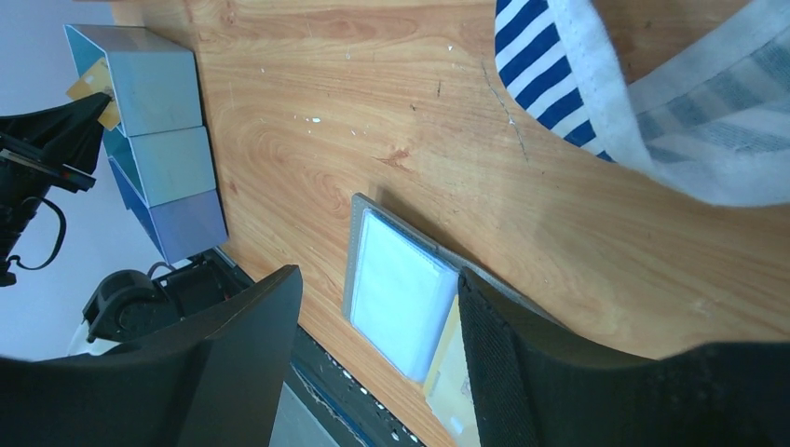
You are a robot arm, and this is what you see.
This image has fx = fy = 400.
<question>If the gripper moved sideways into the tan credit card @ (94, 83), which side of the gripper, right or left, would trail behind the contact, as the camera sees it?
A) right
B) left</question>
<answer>A</answer>
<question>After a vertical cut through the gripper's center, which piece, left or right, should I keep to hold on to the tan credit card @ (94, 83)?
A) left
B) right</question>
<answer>A</answer>
